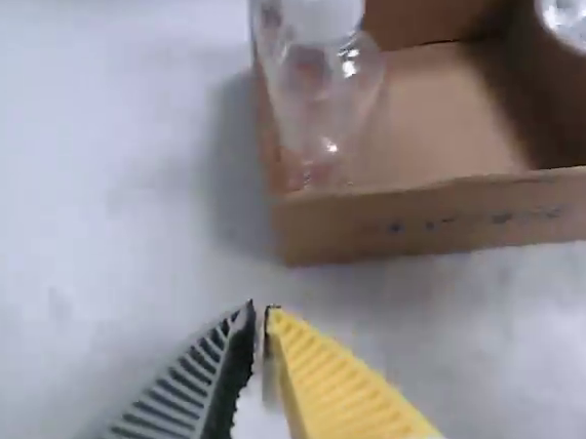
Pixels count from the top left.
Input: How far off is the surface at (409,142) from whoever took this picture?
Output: The depth is 256 mm.
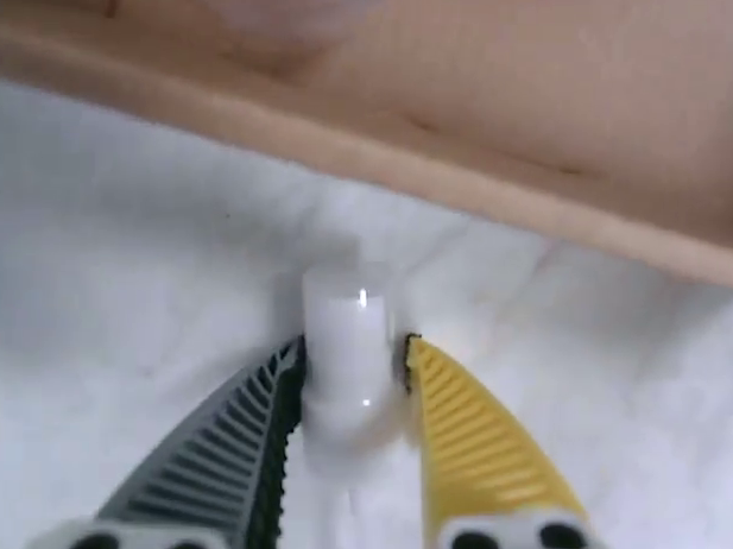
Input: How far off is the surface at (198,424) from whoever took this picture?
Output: The depth is 98 mm.
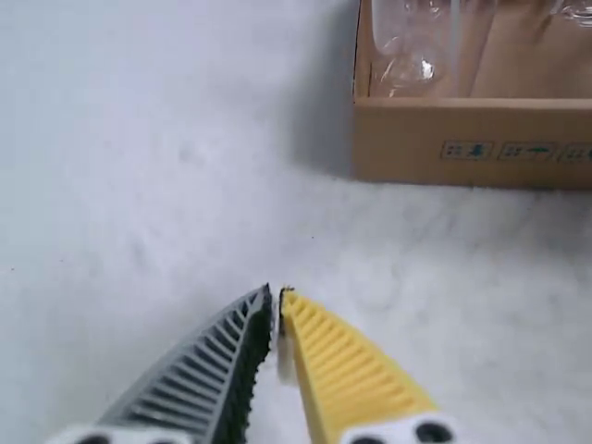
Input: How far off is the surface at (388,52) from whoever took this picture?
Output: The depth is 217 mm.
